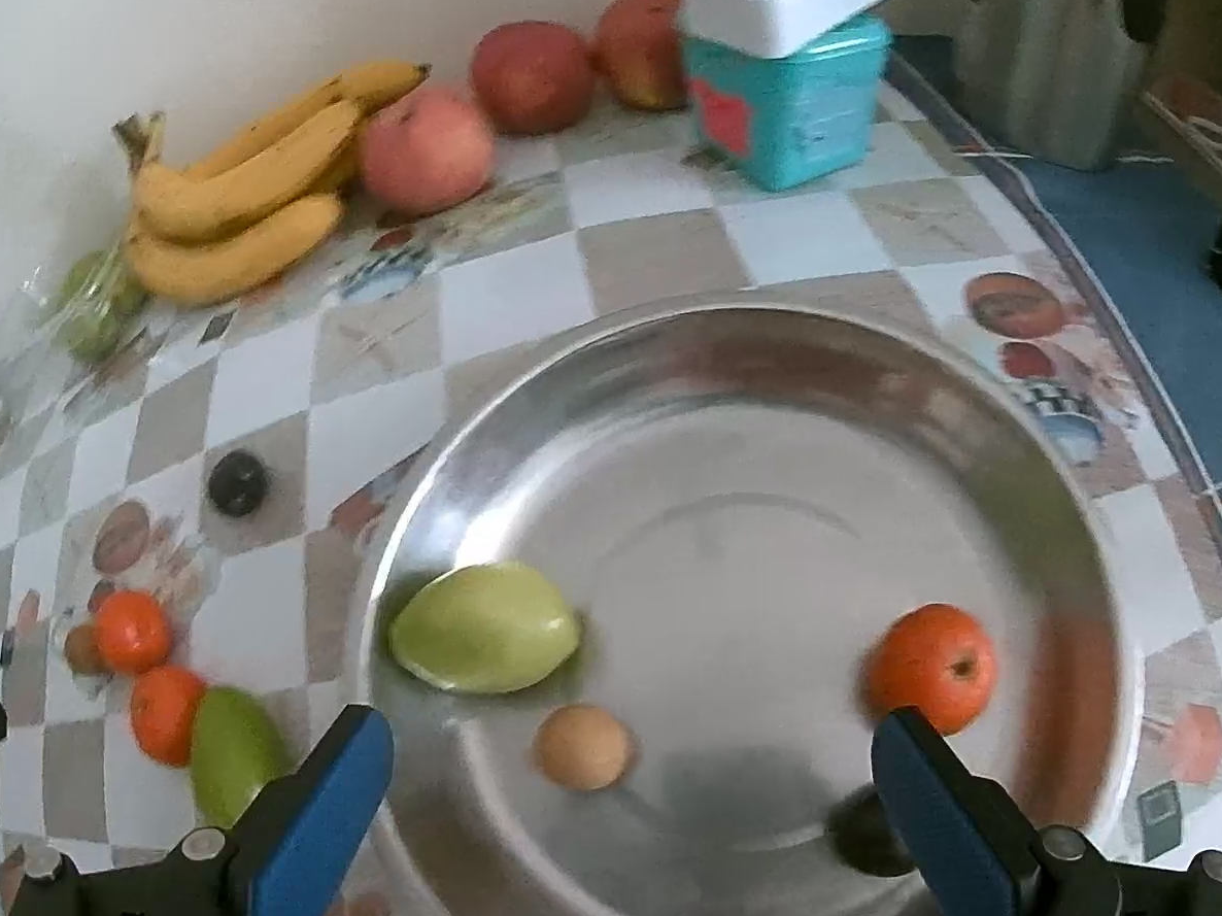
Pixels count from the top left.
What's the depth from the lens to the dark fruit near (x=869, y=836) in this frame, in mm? 149
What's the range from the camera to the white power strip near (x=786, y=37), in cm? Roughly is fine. 18
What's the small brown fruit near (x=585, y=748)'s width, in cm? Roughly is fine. 3
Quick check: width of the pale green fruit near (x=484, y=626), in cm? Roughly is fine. 4
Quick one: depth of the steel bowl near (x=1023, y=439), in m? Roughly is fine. 0.17
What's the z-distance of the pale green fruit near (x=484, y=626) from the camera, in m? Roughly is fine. 0.17
